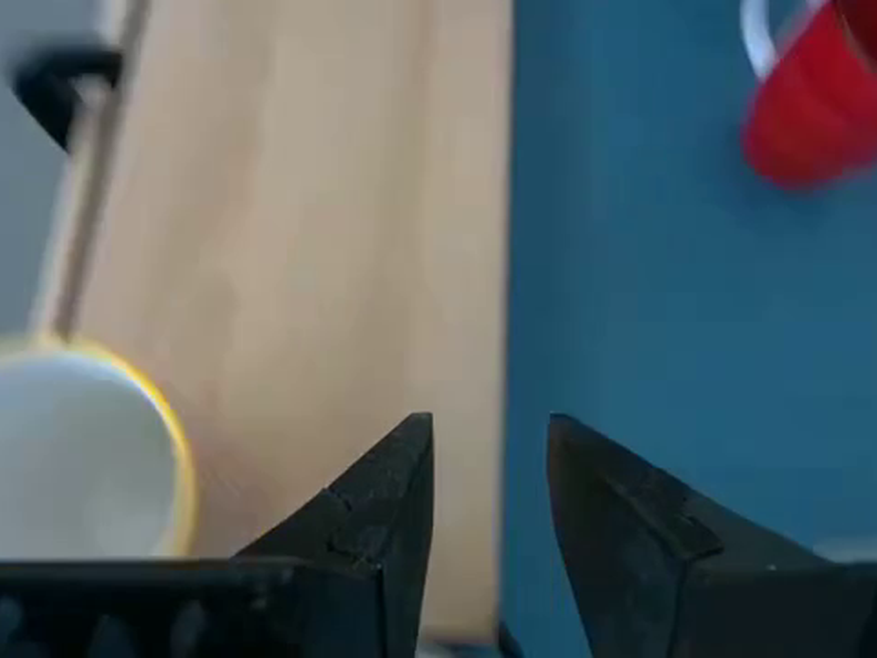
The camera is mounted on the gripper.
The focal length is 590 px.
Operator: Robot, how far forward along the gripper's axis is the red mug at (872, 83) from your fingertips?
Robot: 17.4 cm.
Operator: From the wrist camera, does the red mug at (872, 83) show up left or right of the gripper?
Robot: Right.
